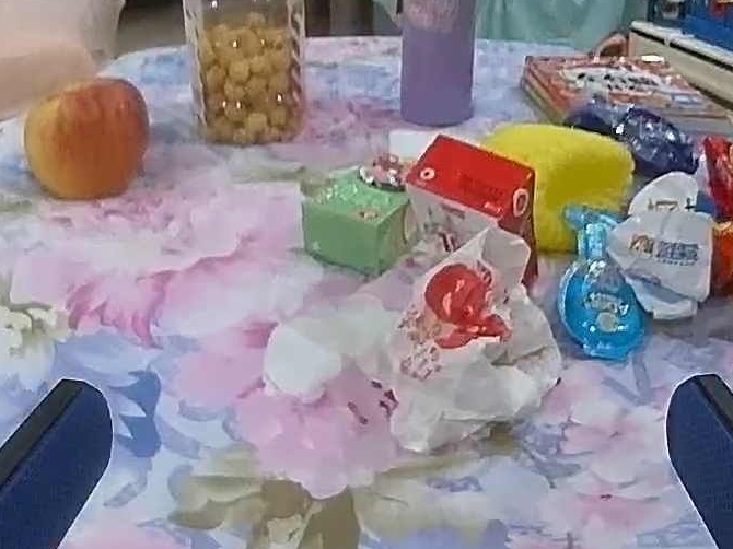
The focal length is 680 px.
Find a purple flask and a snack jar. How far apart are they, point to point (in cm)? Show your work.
Purple flask: at (437, 7), depth ≈ 53.3 cm
Snack jar: at (243, 56), depth ≈ 50.3 cm
Offset across the image ≈ 15.7 cm
Depth offset = 53.3 - 50.3 = 3.0 cm
Total distance = √(offset across the image² + depth offset²) = √(15.7² + 3.0²) = 16.0 cm
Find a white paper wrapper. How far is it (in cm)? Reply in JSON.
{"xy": [462, 346], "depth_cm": 24.0}
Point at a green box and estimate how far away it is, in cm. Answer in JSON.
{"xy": [358, 220], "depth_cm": 34.7}
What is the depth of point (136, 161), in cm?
45.0
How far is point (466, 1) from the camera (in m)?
0.536
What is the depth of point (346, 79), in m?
0.690
